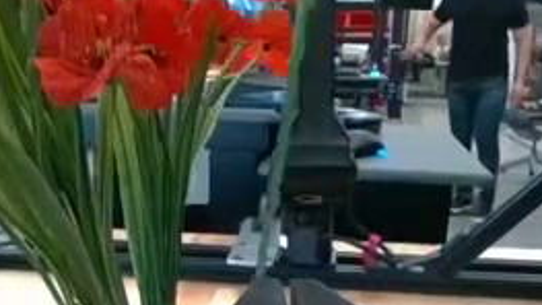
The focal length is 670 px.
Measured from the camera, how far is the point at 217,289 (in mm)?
677

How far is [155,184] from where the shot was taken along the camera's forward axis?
0.24 metres

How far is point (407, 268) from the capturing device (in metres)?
0.69

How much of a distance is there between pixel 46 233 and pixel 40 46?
2.13 inches

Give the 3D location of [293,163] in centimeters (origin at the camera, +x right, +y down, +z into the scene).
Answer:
(2.1, 1.2, 66.6)

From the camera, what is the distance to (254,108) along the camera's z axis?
3.456 feet

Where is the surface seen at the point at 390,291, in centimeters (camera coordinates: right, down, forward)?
(12.1, 14.3, 68.7)

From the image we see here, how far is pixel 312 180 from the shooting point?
0.67 meters

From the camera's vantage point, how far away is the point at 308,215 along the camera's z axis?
0.69 meters

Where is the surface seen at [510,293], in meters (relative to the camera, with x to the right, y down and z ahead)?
(0.239, 0.143, 0.679)

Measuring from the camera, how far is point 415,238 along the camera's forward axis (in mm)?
1028

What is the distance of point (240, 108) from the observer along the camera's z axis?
3.469ft

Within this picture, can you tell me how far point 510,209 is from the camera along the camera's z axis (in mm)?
674
